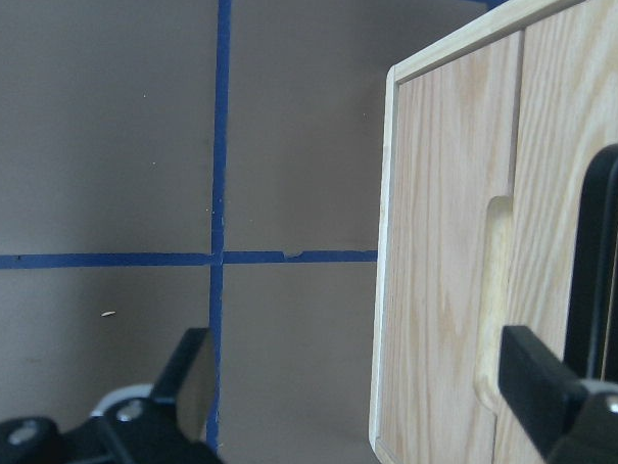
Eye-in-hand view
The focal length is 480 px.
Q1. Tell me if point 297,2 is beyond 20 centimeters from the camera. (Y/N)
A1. Y

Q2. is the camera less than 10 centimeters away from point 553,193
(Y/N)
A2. N

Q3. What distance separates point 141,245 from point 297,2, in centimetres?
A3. 22.4

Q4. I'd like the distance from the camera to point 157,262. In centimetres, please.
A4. 36.5

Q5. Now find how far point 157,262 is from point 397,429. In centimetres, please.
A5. 22.8

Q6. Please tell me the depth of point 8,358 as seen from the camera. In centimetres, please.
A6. 34.5

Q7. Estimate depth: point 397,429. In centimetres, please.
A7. 37.7

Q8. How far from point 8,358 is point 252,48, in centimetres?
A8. 28.8

